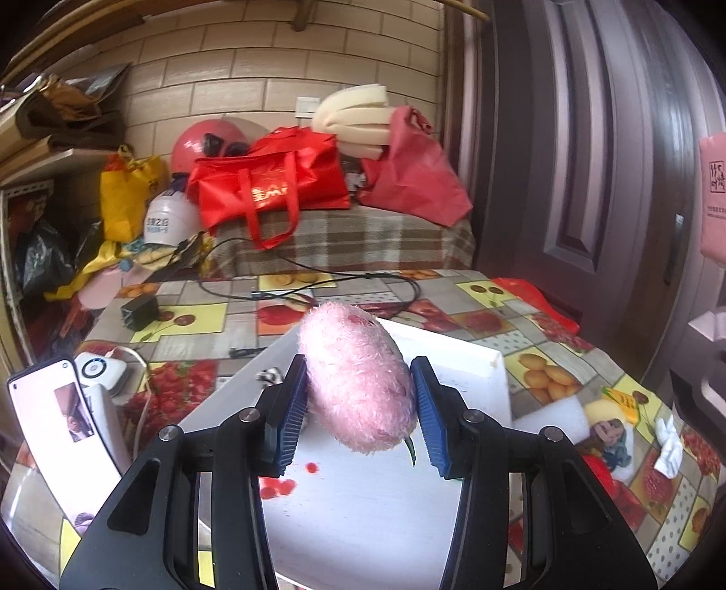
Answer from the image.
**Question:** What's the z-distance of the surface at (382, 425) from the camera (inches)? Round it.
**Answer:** Its depth is about 4 in.

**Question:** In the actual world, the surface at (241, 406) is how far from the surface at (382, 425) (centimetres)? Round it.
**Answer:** Close to 21 cm.

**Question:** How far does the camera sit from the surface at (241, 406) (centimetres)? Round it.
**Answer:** The depth is 25 cm.

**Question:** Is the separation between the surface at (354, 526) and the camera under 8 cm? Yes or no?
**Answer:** no

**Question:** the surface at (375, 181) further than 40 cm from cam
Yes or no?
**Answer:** yes

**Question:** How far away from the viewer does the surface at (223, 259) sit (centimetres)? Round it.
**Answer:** Somewhere near 64 cm.

